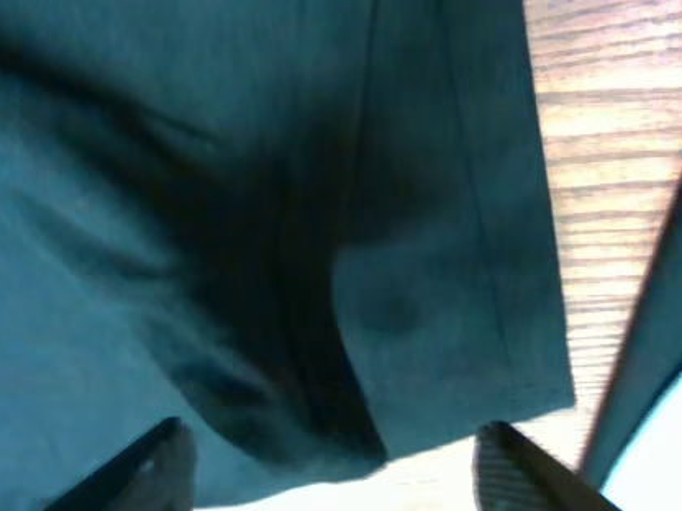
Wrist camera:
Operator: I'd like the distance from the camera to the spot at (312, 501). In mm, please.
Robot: ~243 mm
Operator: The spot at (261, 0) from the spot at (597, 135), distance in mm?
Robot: ~96 mm
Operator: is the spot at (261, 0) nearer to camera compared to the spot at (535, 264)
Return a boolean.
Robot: True
